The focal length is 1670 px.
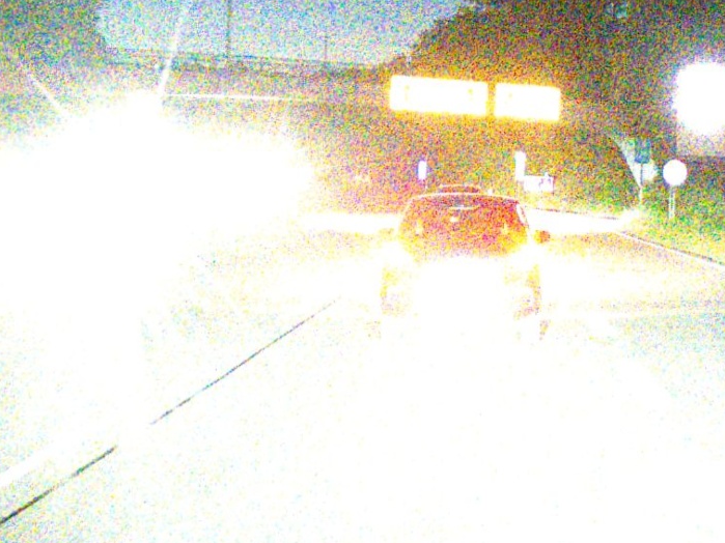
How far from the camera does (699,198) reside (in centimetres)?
6069

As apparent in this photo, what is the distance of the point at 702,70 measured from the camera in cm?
5377

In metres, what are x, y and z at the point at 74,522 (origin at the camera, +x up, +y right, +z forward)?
(-1.11, -1.33, 8.13)

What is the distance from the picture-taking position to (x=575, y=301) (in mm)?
24339

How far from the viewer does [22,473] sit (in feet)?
31.4

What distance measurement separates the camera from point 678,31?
58.8m

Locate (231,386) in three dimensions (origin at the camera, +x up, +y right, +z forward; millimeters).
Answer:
(-871, -1029, 13719)

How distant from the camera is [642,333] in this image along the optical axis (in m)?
18.9

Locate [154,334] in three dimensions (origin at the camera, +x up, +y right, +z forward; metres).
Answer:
(-0.64, -2.25, 18.79)

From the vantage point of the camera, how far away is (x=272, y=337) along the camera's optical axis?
18328 millimetres

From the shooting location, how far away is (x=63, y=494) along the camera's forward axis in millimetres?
8878

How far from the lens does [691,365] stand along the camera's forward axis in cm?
1538
